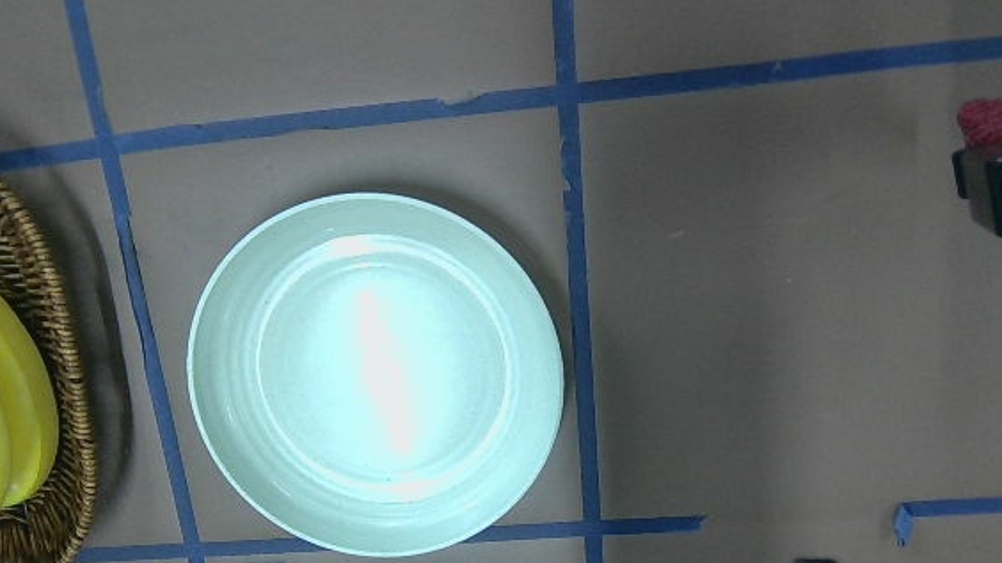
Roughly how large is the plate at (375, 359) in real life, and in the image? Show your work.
Actual size ≈ 19.6 cm
Edge pixels: (189, 374), (562, 374)
Size in the image = 562 - 189 = 373 px
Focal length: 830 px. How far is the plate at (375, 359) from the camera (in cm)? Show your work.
Depth = focal length · actual size / size in the image = 830 · 19.6 / 373 = 43.6 cm
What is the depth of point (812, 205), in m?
0.413
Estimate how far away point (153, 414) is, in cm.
47.3
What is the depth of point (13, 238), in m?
0.435
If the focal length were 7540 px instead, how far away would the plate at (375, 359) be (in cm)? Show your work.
Depth = focal length · actual size / size in the image = 7540 · 19.6 / 373 = 396.2 cm
